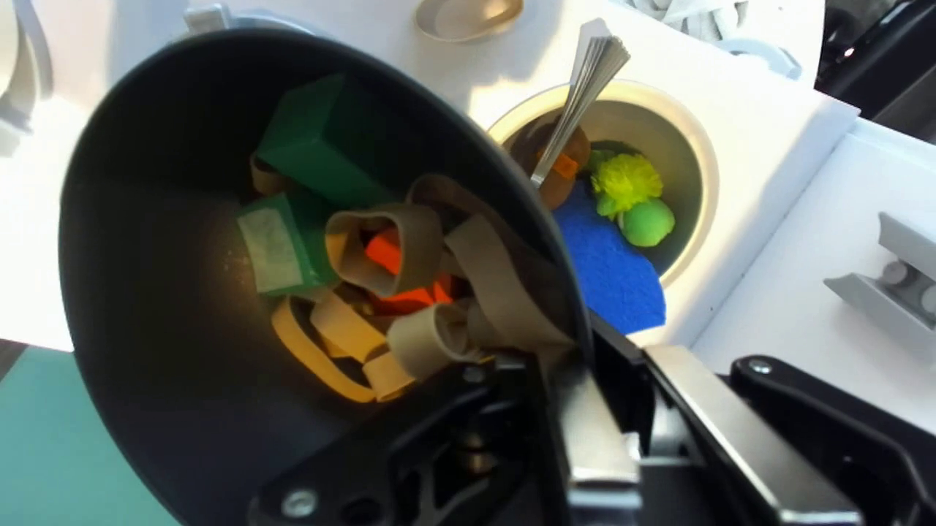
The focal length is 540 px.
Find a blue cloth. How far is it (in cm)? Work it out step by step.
Pixel: (619, 280)
Endpoints: (559, 208), (652, 327)
Apparent size = √((652 − 559)² + (327 − 208)²) = 151 px
Real size ≈ 9.7 cm
Distance = focal length × real size / apparent size = 540 × 9.7 / 151 = 34.7 cm
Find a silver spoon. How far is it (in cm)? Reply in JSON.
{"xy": [605, 55], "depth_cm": 26.0}
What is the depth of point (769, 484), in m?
0.072
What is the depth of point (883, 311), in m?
0.259
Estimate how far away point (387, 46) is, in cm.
26.7
